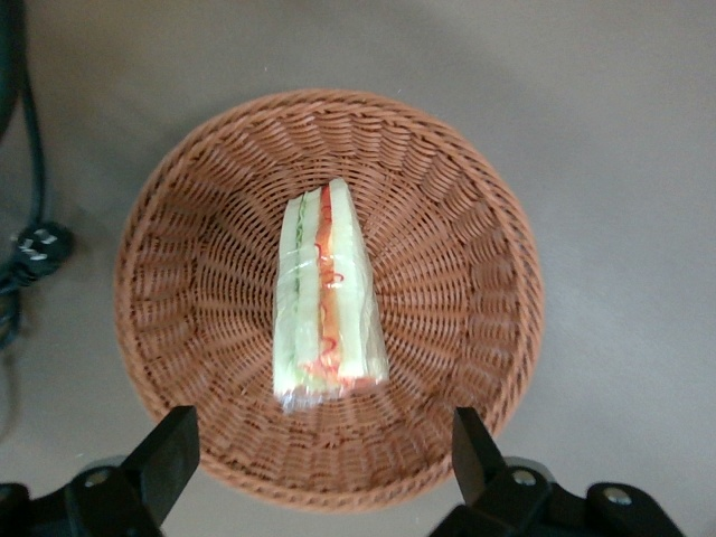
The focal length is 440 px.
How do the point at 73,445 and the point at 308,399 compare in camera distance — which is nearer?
the point at 308,399

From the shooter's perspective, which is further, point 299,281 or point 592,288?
point 592,288

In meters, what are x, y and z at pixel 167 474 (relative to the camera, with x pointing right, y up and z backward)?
(-0.056, -0.058, -0.124)

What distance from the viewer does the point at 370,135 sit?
288mm

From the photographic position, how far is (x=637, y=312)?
33.3cm

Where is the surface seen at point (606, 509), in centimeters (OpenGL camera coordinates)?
(5.2, -5.0, -9.1)

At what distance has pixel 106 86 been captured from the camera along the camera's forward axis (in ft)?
1.092

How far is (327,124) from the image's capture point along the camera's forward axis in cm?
28.6

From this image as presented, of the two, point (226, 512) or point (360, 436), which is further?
point (226, 512)

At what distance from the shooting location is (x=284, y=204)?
1.047 feet

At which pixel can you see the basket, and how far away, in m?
[180, 224], 0.309 m

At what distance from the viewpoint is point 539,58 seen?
1.028 ft

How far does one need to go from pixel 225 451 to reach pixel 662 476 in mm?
346

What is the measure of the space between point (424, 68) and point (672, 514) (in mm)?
405

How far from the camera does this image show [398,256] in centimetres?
32.0

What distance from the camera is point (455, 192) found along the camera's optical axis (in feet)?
0.967

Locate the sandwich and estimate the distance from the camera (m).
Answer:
(326, 303), 0.233 m

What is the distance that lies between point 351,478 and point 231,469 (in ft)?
0.286
